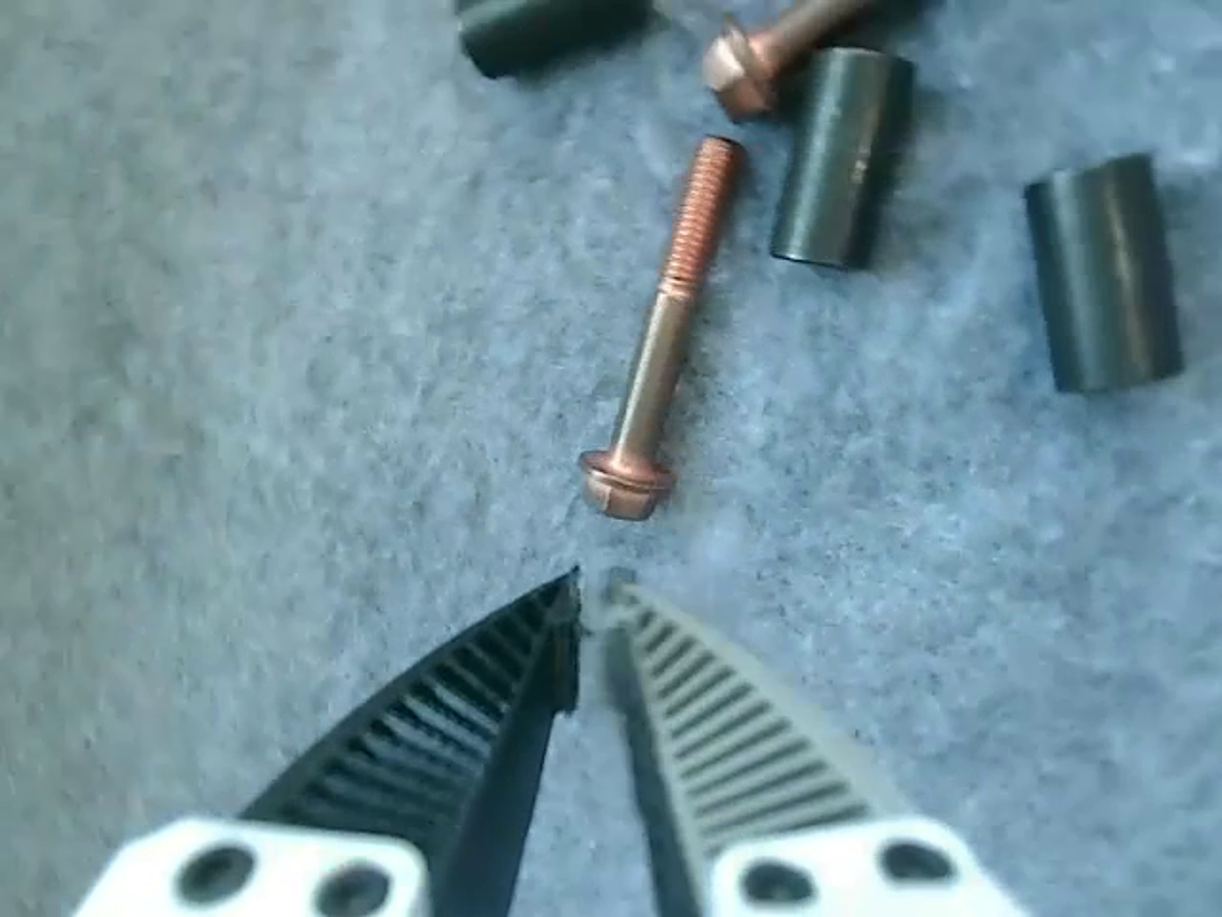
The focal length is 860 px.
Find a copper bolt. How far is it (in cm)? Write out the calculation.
Pixel: (659, 363)
Opposite edges: (609, 516), (742, 160)
Span in the image = √((742 - 609)² + (516 - 160)²) = 380 px
Real span ≈ 7.3 cm
Distance = focal length · real span / span in the image = 860 · 7.3 / 380 = 16.5 cm
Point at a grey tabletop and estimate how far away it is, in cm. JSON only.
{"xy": [230, 285], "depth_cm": 22.3}
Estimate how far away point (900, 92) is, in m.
0.140
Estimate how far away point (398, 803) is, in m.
0.084
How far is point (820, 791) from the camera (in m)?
0.085
